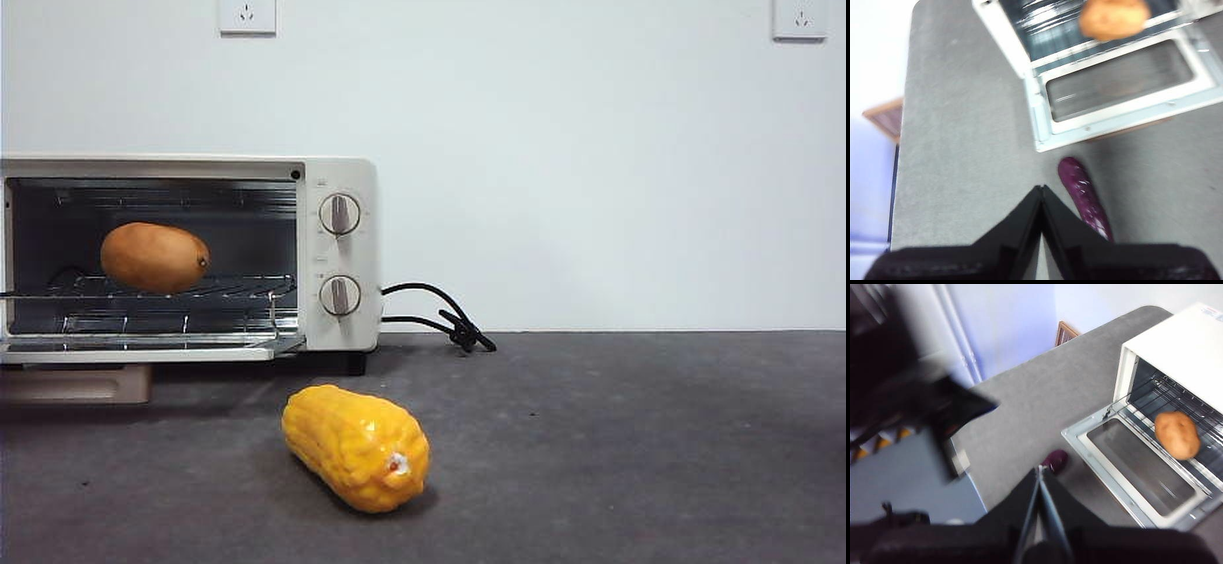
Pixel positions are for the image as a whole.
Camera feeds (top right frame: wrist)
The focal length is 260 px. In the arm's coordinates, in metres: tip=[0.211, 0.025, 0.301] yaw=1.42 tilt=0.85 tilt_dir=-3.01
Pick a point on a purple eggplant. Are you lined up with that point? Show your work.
Purple eggplant: pixel (1084, 199)
Where the gripper would land if it went straight down: (1105, 247)
Offset right in the picture ≈ -0.018 m
Offset up in the picture ≈ 0.061 m
Picture right, in the arm's axes = (cos(yaw), sin(yaw)) = (cos(1.42), sin(1.42)) = (0.150, 0.989)
Picture up, in the arm's axes = (-sin(yaw), cos(yaw)) = (-0.989, 0.150)
Move = offset right × picture right + offset up × picture up = -0.018 × (0.150, 0.989) + 0.061 × (-0.989, 0.150) = (-0.063, -0.009) m
Target = tip + move = (0.211, 0.025) + (-0.063, -0.009) = (0.148, 0.016) m
Length of the move = √((-0.063)² + (-0.009)²) = 0.064 m
Lined up (within 0.02 m)? 0.064 ≥ 0.02, so no
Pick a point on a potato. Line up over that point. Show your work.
Potato: pixel (1113, 17)
Where the gripper would land if it went straight down: (1105, 247)
Offset right in the picture ≈ 0.053 m
Offset up in the picture ≈ 0.264 m
Picture right, in the arm's axes = (cos(yaw), sin(yaw)) = (cos(1.42), sin(1.42)) = (0.150, 0.989)
Picture up, in the arm's axes = (-sin(yaw), cos(yaw)) = (-0.989, 0.150)
Move = offset right × picture right + offset up × picture up = 0.053 × (0.150, 0.989) + 0.264 × (-0.989, 0.150) = (-0.253, 0.092) m
Target = tip + move = (0.211, 0.025) + (-0.253, 0.092) = (-0.042, 0.117) m
Length of the move = √((-0.253)² + 0.092²) = 0.269 m
Already lined up (within 0.02 m)? 0.269 ≥ 0.02, so no
